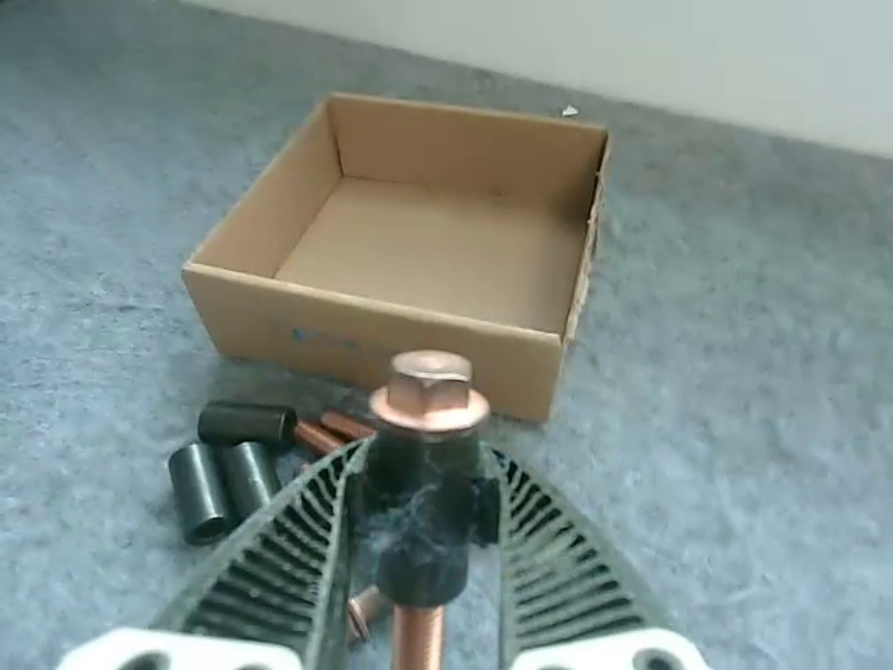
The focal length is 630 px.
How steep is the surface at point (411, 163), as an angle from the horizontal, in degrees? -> 89
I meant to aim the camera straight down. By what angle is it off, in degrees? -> 41
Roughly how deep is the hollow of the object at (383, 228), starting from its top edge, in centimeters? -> 5.1
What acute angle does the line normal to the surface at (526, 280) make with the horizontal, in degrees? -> 89
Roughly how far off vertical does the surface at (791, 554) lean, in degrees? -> 90
